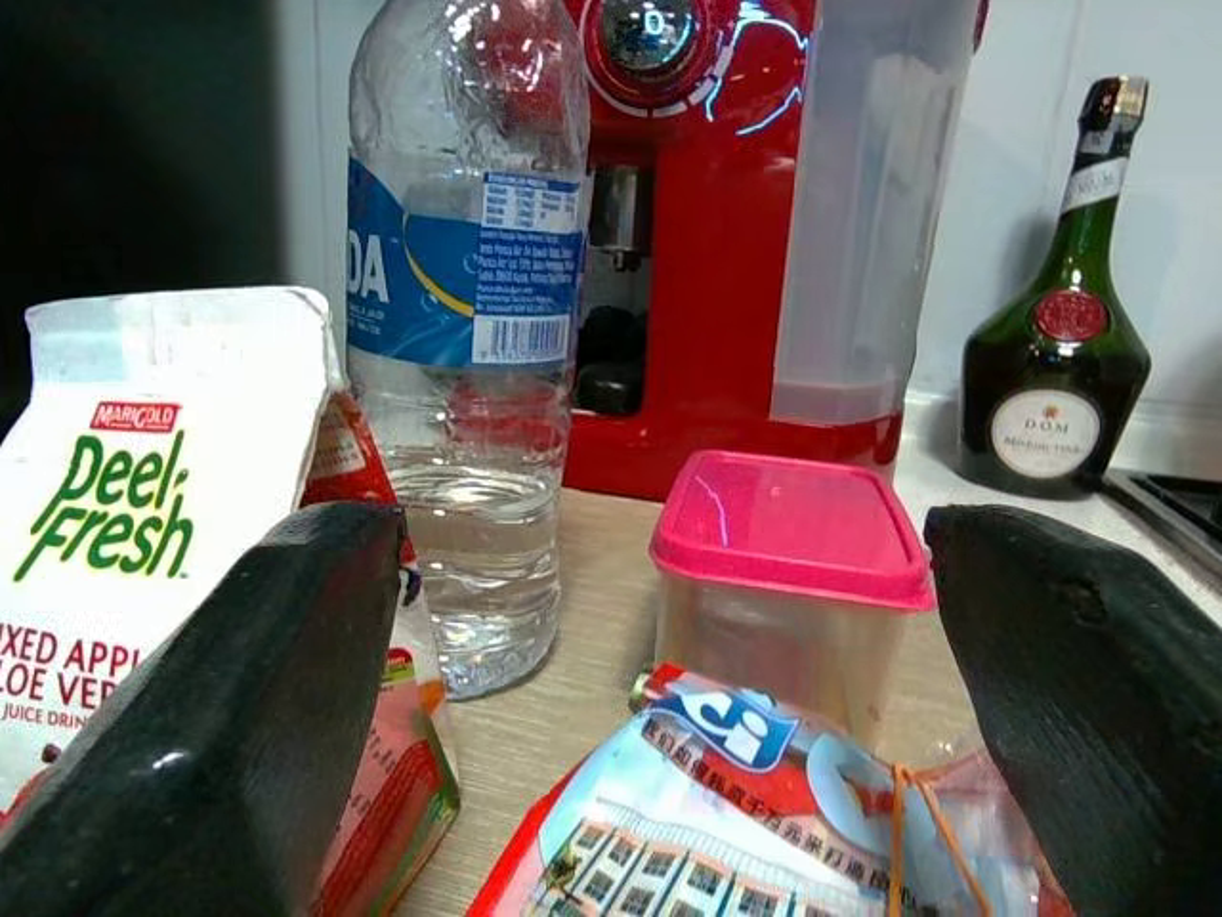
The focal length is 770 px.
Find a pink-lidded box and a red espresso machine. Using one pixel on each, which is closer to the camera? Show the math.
Pink-lidded box: at (791, 562), depth ≈ 17.0 cm
Red espresso machine: at (701, 85), depth ≈ 35.7 cm
Comparison: 17.0 < 35.7
Answer: pink-lidded box
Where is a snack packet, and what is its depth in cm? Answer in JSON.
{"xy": [728, 803], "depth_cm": 12.8}
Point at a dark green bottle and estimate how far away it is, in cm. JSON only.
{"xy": [1058, 363], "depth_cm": 43.8}
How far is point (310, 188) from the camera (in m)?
0.654
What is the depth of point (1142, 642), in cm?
6.4
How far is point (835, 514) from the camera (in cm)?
20.3
